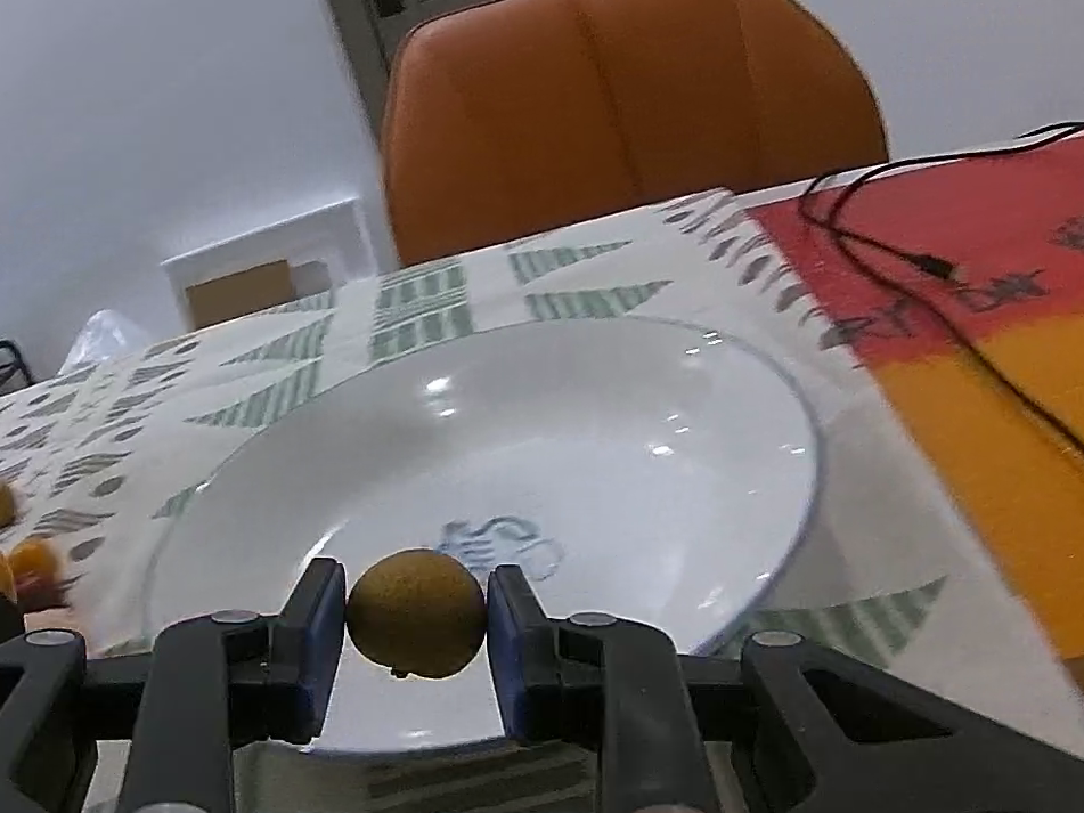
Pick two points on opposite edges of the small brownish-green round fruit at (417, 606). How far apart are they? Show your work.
Real span ≈ 2.0 cm
Edges: (417, 549), (417, 676)
Apparent span = 676 − 549 = 127 px
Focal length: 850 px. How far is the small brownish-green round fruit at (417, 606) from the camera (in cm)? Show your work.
Depth = focal length × real span ÷ apparent span = 850 × 2.0 ÷ 127 = 13.4 cm
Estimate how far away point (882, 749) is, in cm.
6.1
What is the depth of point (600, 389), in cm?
30.3
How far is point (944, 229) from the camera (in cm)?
39.0
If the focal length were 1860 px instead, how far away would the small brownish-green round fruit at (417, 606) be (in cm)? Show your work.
Depth = focal length × real span ÷ apparent span = 1860 × 2.0 ÷ 127 = 29.3 cm
